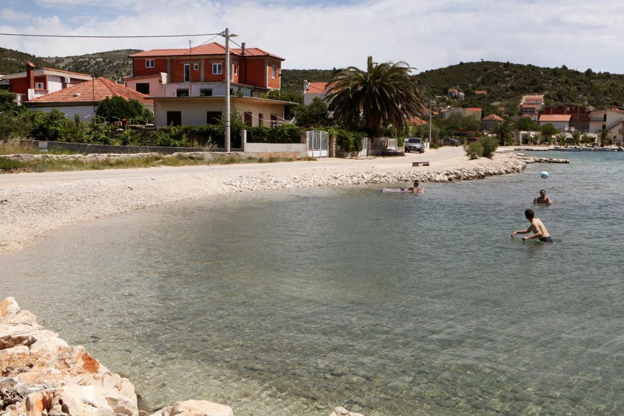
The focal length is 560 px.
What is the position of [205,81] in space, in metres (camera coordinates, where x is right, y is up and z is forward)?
(-10.50, 12.53, 55.65)

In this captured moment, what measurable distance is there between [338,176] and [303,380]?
80.4 feet

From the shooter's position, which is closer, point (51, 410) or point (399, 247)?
point (51, 410)

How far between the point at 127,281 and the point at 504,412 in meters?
7.32

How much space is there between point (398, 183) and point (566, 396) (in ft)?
83.2

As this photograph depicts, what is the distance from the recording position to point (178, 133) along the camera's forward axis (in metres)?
37.1

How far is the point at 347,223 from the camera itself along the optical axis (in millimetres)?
17938

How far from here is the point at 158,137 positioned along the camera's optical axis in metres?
35.9

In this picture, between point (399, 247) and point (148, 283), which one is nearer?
point (148, 283)

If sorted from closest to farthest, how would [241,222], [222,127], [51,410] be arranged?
[51,410] → [241,222] → [222,127]

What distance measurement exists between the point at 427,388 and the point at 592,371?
2136 millimetres

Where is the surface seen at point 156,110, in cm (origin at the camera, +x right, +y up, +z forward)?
(-1276, 798, 4622)

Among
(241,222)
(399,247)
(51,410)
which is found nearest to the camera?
(51,410)

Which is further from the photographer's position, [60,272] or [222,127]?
[222,127]

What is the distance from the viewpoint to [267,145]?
119ft

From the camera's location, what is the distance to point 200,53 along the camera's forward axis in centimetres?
5581

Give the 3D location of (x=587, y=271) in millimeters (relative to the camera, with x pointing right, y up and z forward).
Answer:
(5780, -1335, 11813)

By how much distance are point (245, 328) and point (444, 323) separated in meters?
2.97

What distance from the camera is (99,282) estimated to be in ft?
34.5

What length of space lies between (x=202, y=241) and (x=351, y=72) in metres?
38.6

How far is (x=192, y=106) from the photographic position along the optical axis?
45.5 meters

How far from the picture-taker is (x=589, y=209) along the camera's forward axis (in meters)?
21.9

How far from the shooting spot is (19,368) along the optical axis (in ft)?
17.8
